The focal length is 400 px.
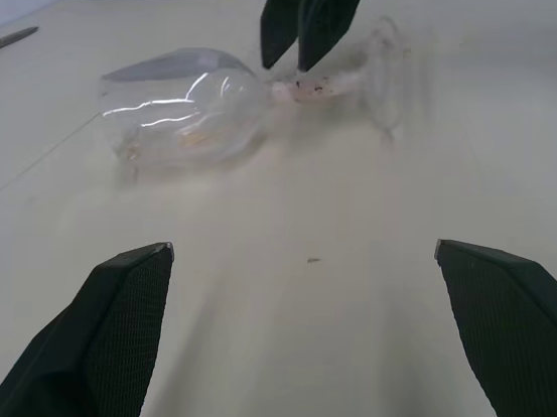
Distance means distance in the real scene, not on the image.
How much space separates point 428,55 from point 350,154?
15.3 cm

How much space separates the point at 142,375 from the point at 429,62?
1.067 ft

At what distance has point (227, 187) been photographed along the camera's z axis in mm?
235

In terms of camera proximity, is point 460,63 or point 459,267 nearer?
point 459,267

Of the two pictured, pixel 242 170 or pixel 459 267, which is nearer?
pixel 459 267

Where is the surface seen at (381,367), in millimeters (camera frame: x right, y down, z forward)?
(36, 56, 138)

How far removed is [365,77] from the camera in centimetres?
30.9

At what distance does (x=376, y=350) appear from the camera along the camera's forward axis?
0.468ft

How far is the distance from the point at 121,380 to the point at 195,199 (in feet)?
0.549

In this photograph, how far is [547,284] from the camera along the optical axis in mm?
70

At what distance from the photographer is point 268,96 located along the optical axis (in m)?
0.273

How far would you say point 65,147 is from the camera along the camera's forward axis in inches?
11.77

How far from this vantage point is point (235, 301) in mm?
172

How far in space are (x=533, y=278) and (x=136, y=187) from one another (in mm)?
221

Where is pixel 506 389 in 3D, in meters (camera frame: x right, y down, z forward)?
(0.042, 0.034, 0.072)

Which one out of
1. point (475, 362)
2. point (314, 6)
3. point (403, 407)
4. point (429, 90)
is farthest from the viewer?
point (429, 90)

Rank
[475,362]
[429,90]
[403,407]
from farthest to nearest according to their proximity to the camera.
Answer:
[429,90] > [403,407] > [475,362]

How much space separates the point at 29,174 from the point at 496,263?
0.295 metres

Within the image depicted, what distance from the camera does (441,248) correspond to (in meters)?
0.101

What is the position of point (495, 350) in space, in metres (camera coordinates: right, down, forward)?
(0.042, 0.028, 0.076)

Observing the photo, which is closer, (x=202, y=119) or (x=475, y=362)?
(x=475, y=362)

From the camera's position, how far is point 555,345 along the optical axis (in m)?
0.061

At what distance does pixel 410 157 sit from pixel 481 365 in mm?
171
